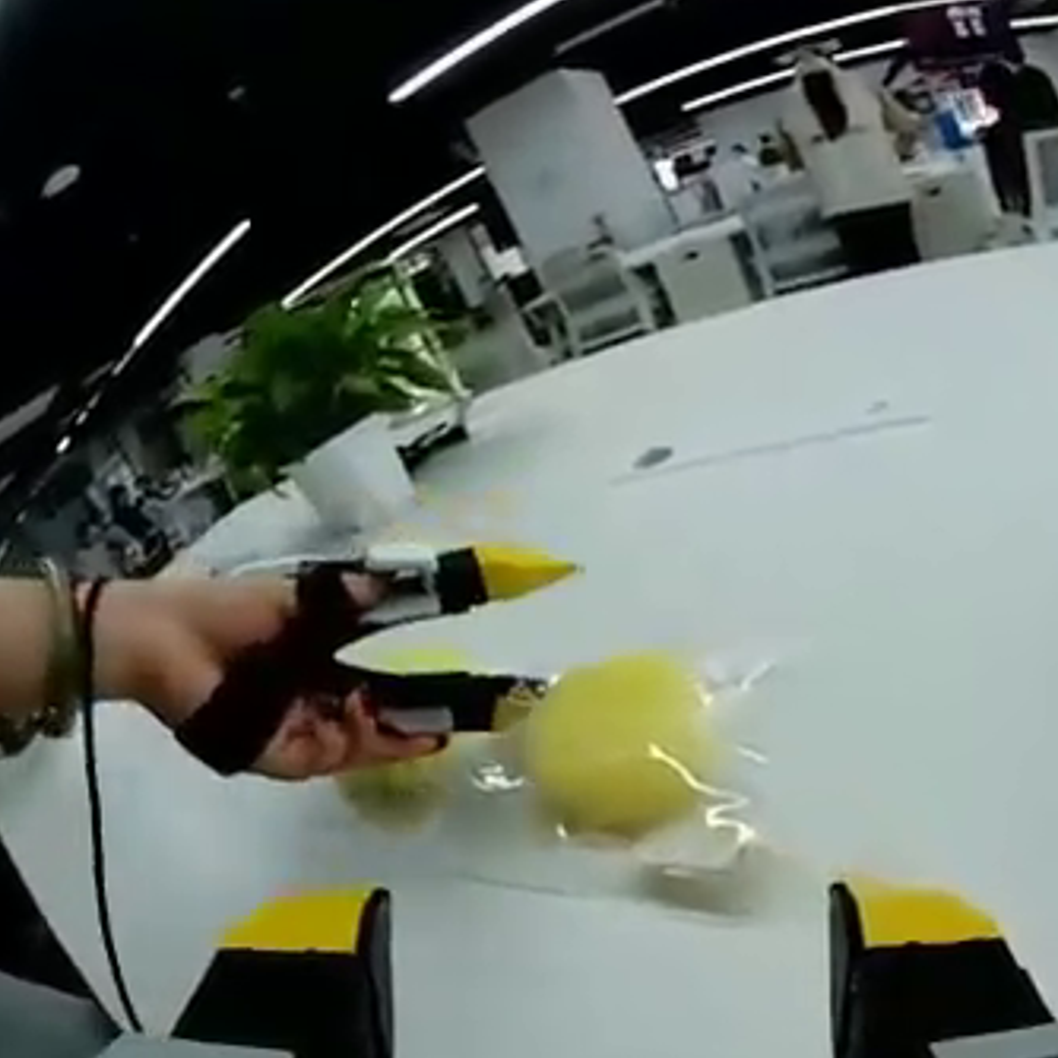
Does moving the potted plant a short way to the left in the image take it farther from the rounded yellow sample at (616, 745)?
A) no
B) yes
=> B
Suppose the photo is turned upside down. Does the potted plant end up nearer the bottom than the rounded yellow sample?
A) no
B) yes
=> B
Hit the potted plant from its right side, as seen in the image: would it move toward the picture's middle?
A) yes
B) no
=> B
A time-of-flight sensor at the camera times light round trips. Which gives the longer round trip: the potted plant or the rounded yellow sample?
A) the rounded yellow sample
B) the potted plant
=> B
